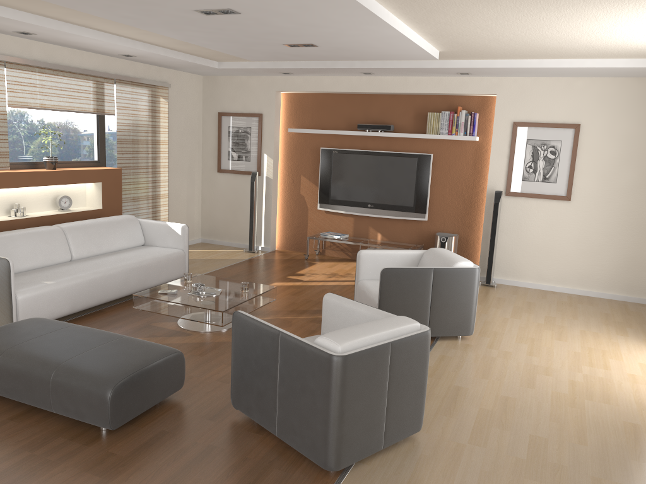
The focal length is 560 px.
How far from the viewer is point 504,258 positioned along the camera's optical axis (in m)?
6.97

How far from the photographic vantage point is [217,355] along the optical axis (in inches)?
169

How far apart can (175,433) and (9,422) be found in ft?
3.14

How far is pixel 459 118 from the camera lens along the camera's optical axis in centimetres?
701

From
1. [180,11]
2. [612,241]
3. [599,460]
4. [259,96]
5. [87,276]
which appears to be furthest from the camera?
[259,96]

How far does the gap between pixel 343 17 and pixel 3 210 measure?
13.4ft

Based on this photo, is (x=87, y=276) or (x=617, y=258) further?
(x=617, y=258)

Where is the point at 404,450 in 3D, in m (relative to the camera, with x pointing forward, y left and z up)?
(3.09, -0.45, -1.16)

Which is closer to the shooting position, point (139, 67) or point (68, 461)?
point (68, 461)

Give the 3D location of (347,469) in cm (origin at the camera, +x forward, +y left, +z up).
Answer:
(289, -13, -118)

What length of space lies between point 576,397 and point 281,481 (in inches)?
88.5

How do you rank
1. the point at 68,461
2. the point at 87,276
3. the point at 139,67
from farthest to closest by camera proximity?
1. the point at 139,67
2. the point at 87,276
3. the point at 68,461

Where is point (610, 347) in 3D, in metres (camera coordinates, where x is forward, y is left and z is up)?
(4.91, -2.53, -0.93)

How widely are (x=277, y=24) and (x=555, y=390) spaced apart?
338cm

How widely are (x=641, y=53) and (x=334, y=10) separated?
3.22 meters

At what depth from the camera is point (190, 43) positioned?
19.3ft

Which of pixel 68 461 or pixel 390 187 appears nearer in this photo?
pixel 68 461

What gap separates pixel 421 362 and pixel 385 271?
157 cm

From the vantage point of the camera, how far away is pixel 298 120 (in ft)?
26.4

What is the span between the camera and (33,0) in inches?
166

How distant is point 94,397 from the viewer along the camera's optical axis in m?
3.01

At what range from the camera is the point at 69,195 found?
6.48 meters

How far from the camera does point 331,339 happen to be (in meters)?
2.77
